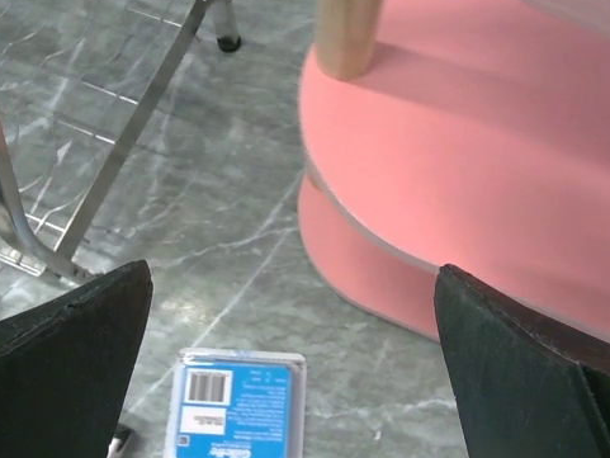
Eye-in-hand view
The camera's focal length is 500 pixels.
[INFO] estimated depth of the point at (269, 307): 41.5 centimetres
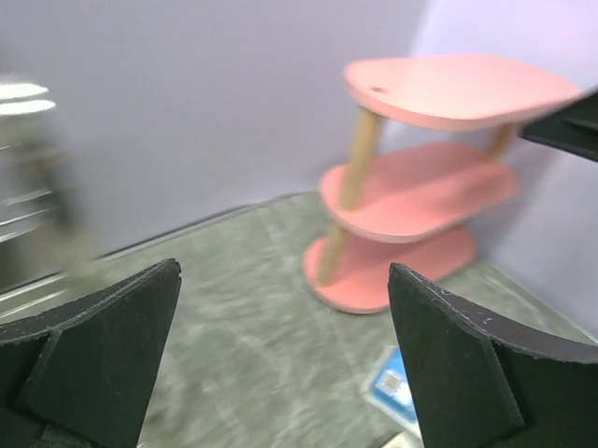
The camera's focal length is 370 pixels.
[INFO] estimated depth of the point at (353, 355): 56.0 centimetres
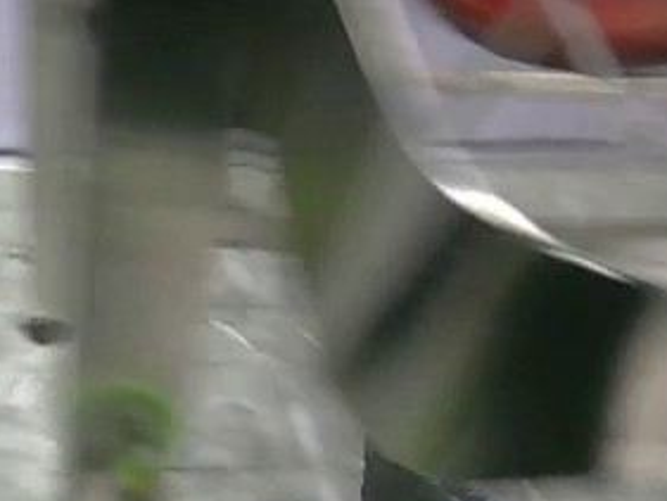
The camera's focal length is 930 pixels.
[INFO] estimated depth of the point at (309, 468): 46.2 centimetres
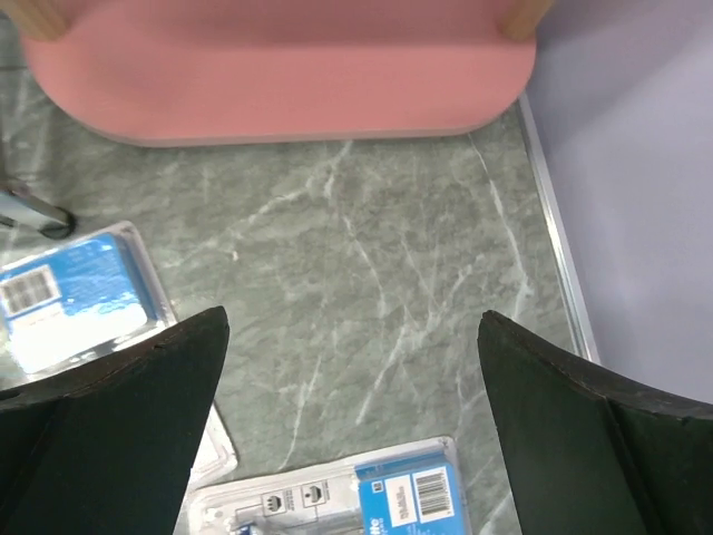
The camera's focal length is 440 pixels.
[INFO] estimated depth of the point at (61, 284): 29.1 centimetres
